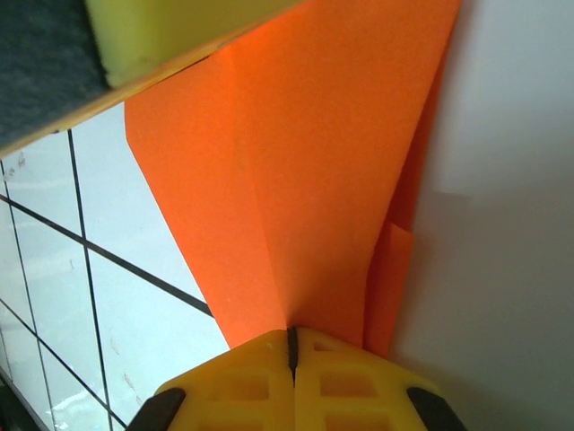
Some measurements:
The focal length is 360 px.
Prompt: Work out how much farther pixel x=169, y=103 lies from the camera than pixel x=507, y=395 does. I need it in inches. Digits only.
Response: 1.4

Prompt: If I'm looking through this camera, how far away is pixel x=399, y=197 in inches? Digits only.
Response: 2.7

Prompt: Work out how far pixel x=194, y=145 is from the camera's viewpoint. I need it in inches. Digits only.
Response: 3.9

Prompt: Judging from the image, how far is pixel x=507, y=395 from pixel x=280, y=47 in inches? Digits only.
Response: 3.2

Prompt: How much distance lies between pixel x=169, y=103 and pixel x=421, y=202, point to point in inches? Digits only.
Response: 2.9

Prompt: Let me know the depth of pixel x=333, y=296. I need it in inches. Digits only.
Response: 3.2

